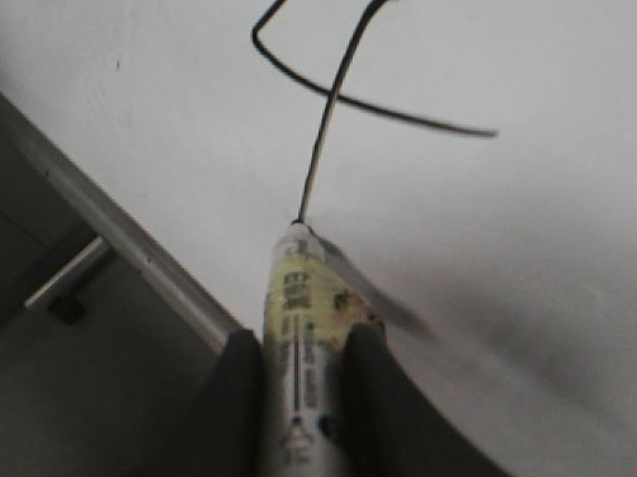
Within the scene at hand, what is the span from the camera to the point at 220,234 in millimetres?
231

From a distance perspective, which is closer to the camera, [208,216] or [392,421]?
[392,421]

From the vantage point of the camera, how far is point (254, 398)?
0.091 metres

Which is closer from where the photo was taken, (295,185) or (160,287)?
(295,185)

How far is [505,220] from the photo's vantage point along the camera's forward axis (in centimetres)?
15.1

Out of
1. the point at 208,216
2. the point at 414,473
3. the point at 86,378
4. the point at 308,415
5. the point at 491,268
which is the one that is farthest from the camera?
the point at 86,378

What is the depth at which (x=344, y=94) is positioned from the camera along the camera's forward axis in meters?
0.176

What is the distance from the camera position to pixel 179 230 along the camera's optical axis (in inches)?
9.81

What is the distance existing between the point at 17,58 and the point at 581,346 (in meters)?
0.296

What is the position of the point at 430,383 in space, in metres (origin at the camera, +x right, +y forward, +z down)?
(0.032, 0.180, 0.041)

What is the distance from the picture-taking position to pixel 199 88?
22.0 cm

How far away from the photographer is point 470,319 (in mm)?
165

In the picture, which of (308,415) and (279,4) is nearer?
(308,415)

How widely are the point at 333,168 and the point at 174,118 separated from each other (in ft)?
0.264

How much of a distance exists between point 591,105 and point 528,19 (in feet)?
0.077

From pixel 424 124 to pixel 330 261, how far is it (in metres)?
0.056

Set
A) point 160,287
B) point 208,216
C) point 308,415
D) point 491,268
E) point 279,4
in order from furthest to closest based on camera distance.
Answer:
point 160,287 > point 208,216 > point 279,4 > point 491,268 > point 308,415

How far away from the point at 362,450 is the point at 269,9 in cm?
14.2

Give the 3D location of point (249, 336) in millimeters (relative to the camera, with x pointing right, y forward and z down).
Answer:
(-12, 111, 17)

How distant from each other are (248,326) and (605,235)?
13.5cm

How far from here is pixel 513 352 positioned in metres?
0.159

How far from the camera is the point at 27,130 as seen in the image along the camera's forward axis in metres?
0.318

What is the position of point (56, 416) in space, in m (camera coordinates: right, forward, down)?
(-0.514, 1.234, 0.349)
